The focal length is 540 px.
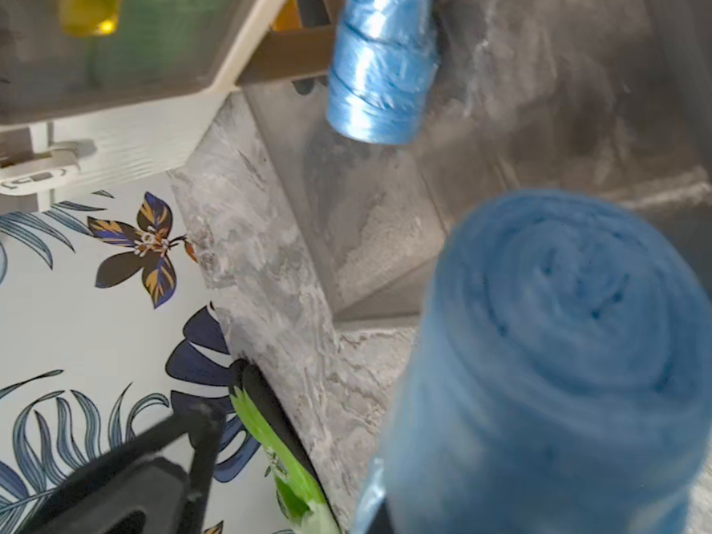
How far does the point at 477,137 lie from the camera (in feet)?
0.749

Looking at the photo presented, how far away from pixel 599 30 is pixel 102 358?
0.710m

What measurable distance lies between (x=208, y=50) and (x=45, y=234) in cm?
62.2

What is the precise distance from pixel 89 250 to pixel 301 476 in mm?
374

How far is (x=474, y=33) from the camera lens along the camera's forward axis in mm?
209

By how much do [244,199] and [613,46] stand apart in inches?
15.60

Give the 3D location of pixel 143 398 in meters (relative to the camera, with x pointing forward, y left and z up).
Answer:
(0.759, 0.236, -0.137)

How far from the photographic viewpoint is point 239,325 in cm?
65.9

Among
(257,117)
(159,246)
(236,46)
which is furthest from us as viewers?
(159,246)

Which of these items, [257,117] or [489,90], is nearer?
[489,90]

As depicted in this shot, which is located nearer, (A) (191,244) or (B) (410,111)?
(B) (410,111)

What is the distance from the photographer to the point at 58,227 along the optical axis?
0.751 m

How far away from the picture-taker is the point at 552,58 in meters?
0.180

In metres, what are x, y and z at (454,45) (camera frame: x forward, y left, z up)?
(0.222, -0.042, 0.090)

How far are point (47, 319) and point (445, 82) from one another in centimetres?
63.4

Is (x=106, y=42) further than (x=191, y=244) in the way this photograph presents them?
No

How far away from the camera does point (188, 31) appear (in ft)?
0.600

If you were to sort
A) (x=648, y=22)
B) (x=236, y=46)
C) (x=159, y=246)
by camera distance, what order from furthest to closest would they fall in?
(x=159, y=246) > (x=236, y=46) > (x=648, y=22)

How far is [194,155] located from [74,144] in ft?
0.583

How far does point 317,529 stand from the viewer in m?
0.591

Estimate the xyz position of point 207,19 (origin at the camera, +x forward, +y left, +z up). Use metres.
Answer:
(0.180, 0.045, 0.074)

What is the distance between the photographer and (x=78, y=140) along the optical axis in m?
0.430

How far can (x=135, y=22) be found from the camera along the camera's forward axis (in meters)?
0.170
